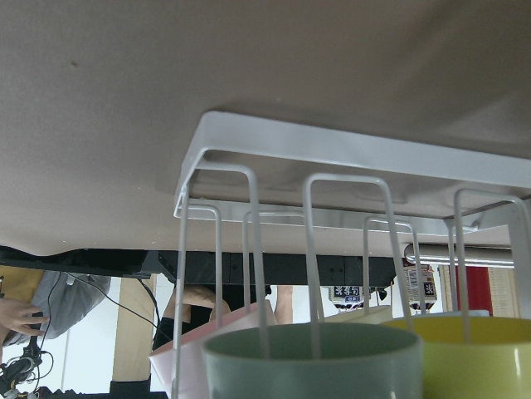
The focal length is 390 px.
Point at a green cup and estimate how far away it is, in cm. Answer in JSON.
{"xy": [312, 361], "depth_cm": 10.3}
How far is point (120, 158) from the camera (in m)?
0.187
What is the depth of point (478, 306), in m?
0.664
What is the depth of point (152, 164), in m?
0.195
